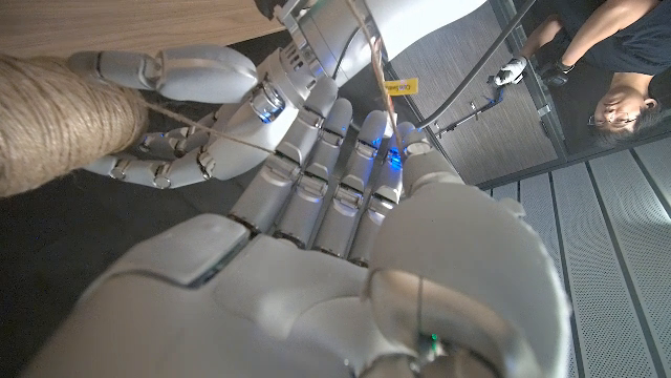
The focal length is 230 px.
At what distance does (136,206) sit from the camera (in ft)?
1.309

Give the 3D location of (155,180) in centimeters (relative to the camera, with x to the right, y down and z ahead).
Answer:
(-15.8, -1.4, 20.0)

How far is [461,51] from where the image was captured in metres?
1.715

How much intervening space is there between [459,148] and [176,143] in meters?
2.271

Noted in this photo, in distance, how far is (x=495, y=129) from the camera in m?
1.871

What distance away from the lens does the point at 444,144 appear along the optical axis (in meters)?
2.143

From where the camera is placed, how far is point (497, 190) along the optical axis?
203.3cm

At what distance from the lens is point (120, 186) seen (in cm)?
39.1

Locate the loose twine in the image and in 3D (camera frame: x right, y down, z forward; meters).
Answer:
(210, 133), at (-0.117, -0.053, 0.210)

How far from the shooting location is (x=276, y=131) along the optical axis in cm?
20.3

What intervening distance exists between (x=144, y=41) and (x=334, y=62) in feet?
1.477

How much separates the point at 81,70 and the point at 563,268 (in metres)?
1.773

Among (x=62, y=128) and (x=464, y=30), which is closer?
(x=62, y=128)

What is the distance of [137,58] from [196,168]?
0.262 feet

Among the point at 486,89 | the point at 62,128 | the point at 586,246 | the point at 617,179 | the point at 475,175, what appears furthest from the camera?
the point at 475,175

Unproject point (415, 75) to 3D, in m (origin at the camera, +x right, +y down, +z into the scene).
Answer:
(0.638, -0.945, 1.954)

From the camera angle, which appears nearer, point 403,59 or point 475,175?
point 403,59

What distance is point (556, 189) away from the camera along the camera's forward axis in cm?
163.4
